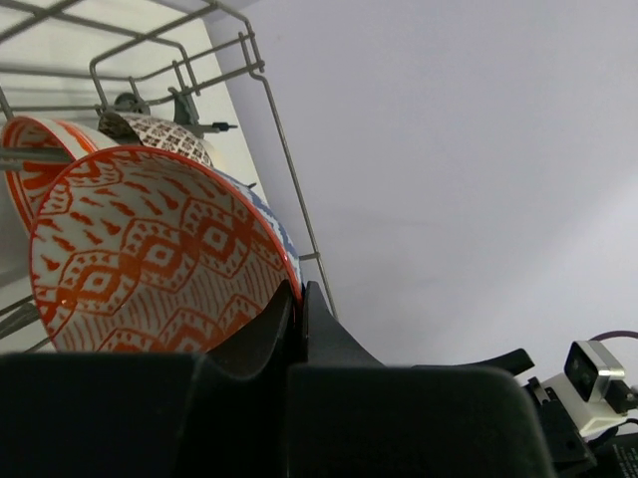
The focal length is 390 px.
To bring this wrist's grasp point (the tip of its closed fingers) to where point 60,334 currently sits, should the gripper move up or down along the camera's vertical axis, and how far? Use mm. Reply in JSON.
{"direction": "down", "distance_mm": 23}

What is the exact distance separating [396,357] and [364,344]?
73 millimetres

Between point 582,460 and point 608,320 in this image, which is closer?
point 582,460

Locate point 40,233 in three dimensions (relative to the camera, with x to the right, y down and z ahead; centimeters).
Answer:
(-11.4, -0.3, 15.8)

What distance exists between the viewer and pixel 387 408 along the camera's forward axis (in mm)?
30

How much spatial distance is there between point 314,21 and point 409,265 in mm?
455

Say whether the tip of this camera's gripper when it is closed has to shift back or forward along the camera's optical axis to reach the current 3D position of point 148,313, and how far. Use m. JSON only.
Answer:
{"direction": "forward", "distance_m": 0.029}

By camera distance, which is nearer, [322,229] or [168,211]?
[168,211]

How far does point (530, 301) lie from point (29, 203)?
76.0 cm

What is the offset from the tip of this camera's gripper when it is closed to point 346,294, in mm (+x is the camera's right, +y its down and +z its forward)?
(65, 90, 644)

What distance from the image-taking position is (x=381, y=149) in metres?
0.68

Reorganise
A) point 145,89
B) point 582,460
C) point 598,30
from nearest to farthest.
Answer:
point 582,460, point 145,89, point 598,30

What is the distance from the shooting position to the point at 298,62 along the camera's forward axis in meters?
0.65

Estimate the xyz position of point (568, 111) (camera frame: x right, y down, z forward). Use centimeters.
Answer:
(38.8, -20.1, 59.5)

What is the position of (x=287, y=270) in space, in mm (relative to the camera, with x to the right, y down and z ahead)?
(-10, 9, 128)

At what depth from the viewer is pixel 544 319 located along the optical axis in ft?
2.38

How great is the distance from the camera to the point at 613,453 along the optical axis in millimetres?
355

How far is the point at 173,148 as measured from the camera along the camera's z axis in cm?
24.5

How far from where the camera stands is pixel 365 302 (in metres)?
0.79

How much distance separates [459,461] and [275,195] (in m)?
0.73

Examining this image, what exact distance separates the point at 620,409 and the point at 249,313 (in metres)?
0.36

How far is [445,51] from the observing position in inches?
23.71

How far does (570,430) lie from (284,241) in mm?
355

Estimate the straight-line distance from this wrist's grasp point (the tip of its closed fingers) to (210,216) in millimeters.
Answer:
51

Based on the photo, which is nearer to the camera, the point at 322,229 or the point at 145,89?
the point at 145,89

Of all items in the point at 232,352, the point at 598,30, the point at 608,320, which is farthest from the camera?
the point at 608,320

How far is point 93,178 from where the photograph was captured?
0.15 m
